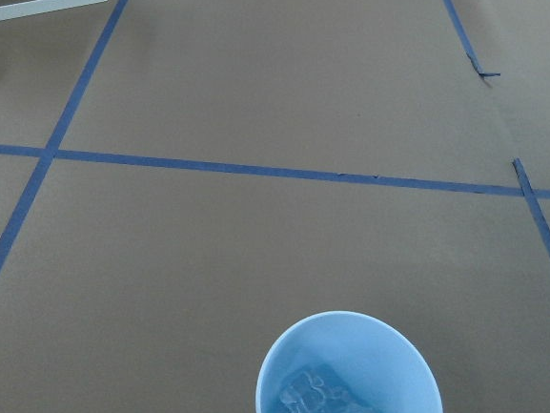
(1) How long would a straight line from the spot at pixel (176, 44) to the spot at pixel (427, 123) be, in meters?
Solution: 0.268 m.
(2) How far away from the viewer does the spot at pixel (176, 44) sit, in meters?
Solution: 0.465 m.
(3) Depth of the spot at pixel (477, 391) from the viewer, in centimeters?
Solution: 27.1 cm.
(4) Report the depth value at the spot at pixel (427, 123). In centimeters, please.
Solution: 42.4 cm.
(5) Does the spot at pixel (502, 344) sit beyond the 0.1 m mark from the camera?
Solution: Yes.
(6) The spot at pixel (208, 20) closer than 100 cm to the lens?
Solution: Yes.
